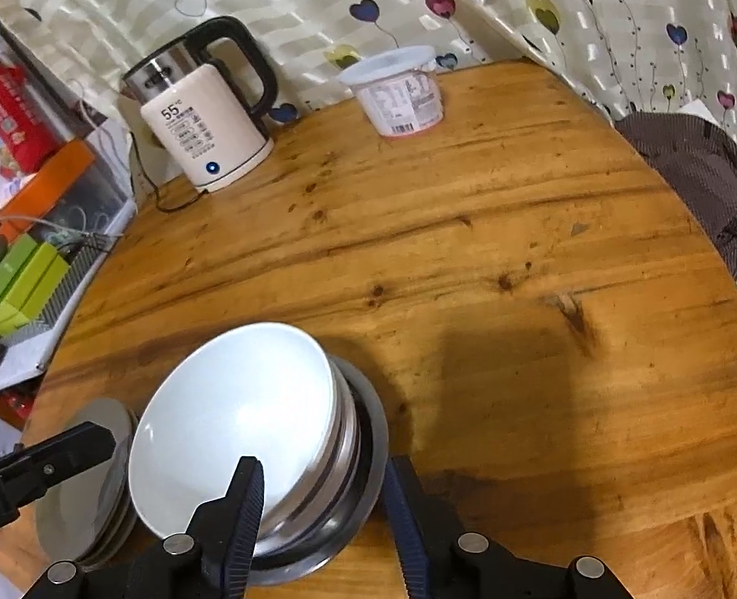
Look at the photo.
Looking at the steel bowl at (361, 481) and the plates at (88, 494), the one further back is the plates.
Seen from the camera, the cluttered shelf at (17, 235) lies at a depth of 23.0 inches.
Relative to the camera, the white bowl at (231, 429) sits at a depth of 7.5 inches.
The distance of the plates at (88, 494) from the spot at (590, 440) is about 13.6 inches.
